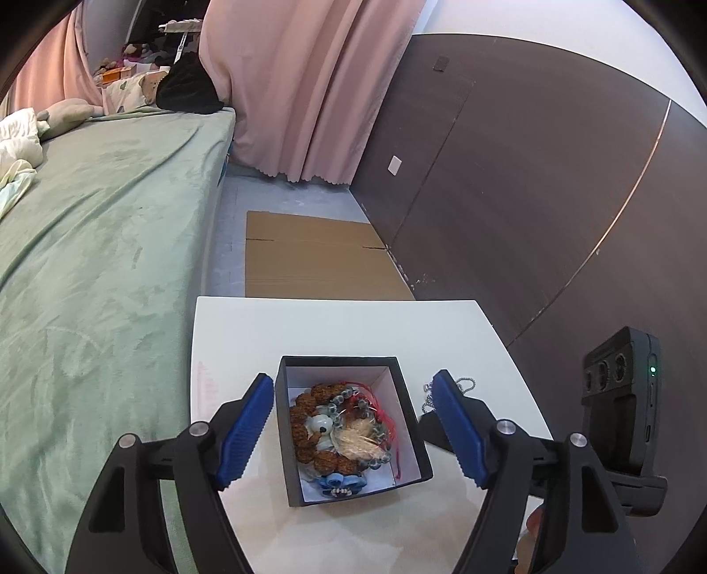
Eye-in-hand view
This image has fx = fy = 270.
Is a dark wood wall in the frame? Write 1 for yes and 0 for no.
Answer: 1
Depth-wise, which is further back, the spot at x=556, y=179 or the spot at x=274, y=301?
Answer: The spot at x=556, y=179
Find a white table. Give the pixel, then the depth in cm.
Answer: x=336, y=327, 31.9 cm
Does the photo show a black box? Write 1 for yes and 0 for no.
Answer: 1
